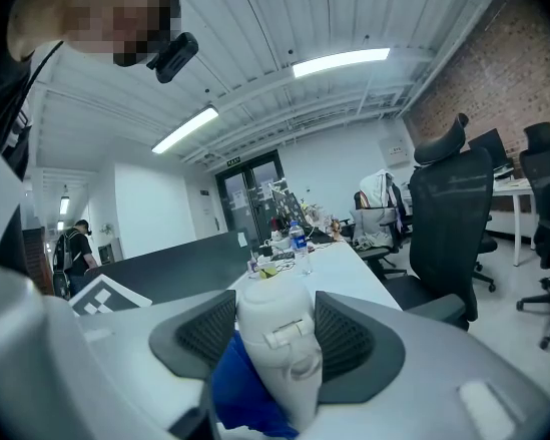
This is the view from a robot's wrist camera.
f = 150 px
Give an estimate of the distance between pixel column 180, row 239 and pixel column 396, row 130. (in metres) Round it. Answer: About 4.98 m, straight-line.
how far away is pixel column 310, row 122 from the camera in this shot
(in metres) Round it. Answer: Depth: 2.82 m.
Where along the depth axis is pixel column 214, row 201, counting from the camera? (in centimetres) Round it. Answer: Depth: 384 cm.
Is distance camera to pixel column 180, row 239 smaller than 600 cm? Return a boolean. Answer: true
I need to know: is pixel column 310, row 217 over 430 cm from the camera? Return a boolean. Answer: false
